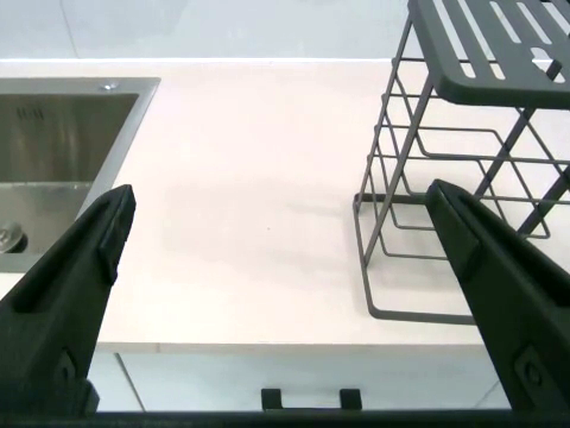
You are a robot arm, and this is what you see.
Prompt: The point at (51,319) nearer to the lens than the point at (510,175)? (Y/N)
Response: Y

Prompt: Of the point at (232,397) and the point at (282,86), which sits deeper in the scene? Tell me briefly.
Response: The point at (282,86) is the farther one.

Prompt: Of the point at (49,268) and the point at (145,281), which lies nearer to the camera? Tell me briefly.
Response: I'd say the point at (49,268).

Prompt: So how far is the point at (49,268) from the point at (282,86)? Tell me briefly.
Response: approx 60.8 cm

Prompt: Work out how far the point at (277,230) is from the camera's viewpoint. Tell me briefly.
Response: 40.0 cm or so.

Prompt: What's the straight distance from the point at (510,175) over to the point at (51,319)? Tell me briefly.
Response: Roughly 54.0 cm in a straight line.

